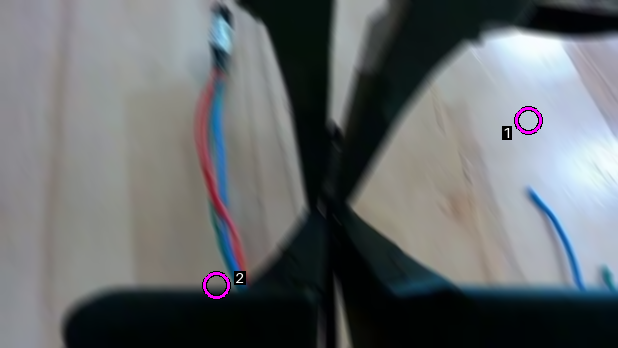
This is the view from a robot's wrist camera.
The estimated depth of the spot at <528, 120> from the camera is 18.0 centimeters.
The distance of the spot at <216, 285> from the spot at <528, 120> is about 19.3 centimeters.
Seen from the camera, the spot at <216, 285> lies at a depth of 14.8 centimeters.
